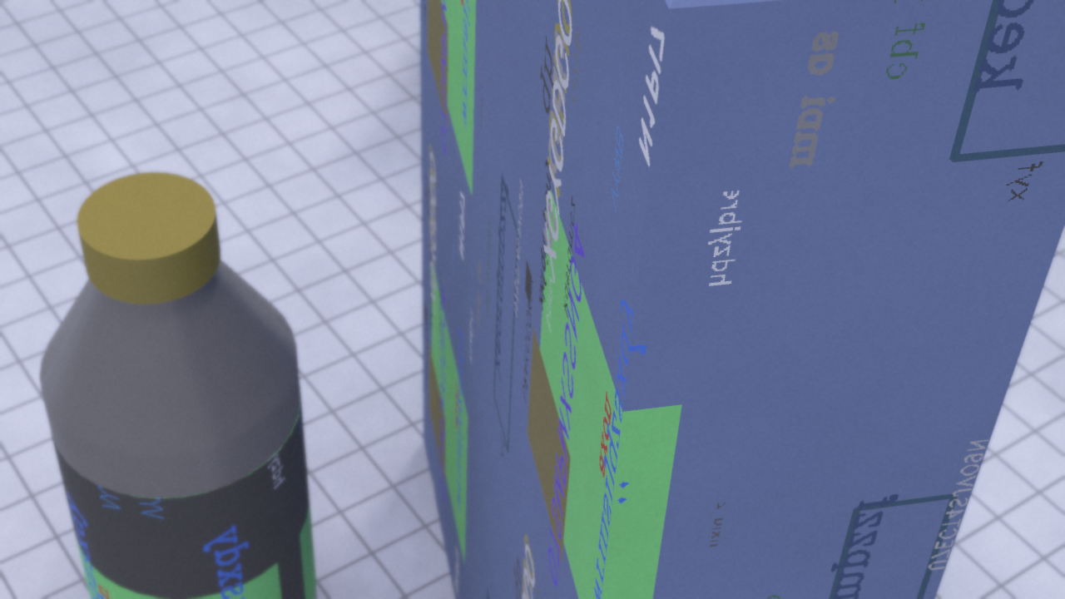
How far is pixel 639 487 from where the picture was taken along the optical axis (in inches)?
9.22

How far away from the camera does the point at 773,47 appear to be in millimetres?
184

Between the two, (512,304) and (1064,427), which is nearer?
(512,304)

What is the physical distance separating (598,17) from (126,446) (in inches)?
7.72

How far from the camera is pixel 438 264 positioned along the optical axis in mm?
420

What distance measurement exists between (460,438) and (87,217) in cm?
11.1

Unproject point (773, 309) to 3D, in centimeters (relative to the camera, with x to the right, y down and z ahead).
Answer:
(3.2, 0.1, 21.4)

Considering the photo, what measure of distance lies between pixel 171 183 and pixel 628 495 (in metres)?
0.170

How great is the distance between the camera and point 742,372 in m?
0.221

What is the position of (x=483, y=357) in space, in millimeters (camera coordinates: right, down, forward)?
(-11, 13, 353)

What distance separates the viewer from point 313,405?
0.520 m

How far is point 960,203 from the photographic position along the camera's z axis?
20.7 cm

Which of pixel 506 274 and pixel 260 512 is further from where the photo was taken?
pixel 260 512

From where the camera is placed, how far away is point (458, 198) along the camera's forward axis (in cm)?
36.6

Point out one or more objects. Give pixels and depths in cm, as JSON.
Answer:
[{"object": "bottle", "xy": [177, 408], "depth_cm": 36.4}]

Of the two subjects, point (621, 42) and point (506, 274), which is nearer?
point (621, 42)

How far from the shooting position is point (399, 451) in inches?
19.96

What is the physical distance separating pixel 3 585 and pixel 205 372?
14.2 centimetres
